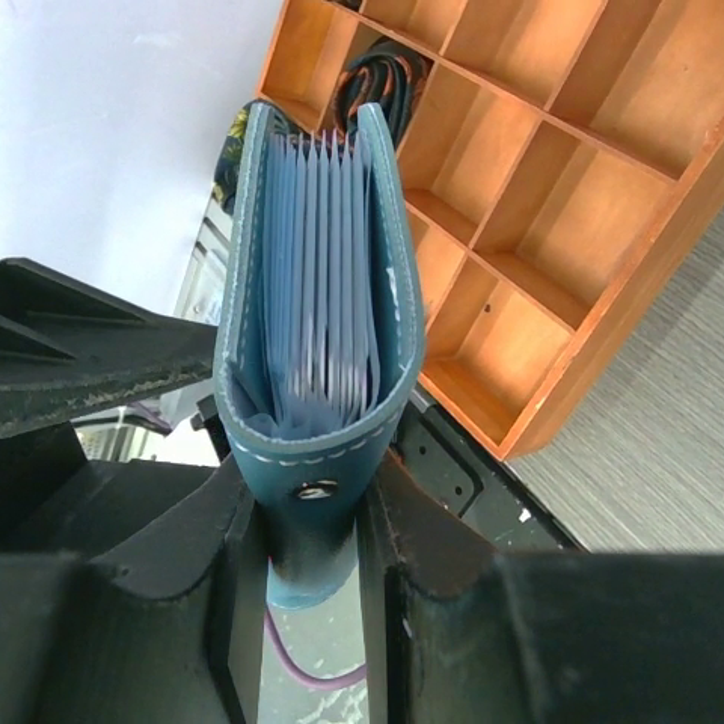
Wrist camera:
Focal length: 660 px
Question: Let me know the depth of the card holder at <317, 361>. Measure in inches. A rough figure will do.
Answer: 4 inches

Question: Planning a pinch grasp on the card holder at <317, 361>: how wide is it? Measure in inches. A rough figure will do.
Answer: 1 inch

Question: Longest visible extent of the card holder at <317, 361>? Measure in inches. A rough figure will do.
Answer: 4 inches

